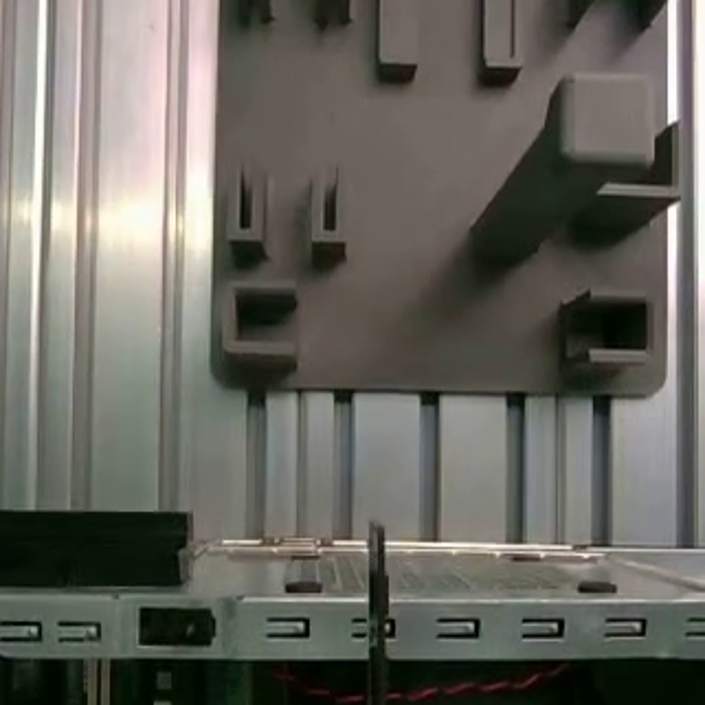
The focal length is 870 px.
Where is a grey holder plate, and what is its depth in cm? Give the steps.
Location: (449, 148)
Opposite edges: (219, 148), (680, 156)
Size in pixels = √((680 − 219)² + (156 − 148)²) = 461 px
Physical size ≈ 20.0 cm
Distance from the camera = focal length × physical size / size in pixels = 870 × 20.0 / 461 = 37.7 cm
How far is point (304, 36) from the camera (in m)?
0.394
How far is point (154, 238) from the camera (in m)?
0.396
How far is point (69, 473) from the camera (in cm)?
39.2
